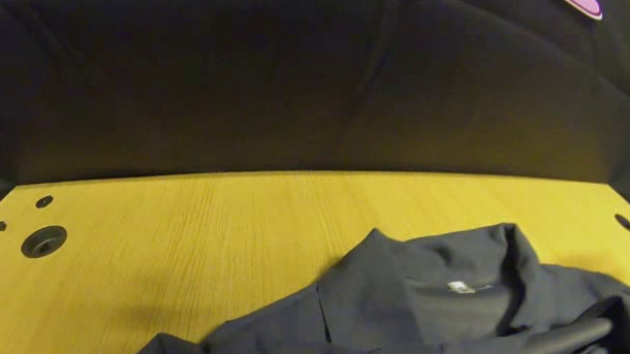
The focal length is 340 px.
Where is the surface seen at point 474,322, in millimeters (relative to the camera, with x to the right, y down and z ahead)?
(130, 115, 210)

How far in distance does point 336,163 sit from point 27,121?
360 mm

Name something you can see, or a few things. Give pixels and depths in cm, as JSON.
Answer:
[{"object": "grey garment", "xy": [450, 336], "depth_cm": 19.4}, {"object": "wooden table", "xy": [191, 245], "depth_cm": 26.6}]

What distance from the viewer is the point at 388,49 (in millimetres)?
283

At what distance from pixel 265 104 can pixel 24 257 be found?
29.8 cm

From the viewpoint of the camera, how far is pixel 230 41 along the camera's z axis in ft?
0.840

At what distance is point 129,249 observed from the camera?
0.827 feet

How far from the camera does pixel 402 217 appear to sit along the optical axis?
33.3cm

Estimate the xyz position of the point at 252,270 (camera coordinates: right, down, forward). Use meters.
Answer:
(-0.048, 0.084, 0.247)

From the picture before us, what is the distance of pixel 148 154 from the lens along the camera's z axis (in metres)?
0.336

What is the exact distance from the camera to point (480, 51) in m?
0.288

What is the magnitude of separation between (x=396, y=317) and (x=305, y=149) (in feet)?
0.755

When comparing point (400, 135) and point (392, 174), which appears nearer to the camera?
point (400, 135)

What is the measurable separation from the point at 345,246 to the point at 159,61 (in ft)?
0.813

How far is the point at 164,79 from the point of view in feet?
0.887

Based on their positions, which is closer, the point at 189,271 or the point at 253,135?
the point at 189,271

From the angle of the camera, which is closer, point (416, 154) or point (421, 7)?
point (421, 7)

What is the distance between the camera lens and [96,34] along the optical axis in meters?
0.215
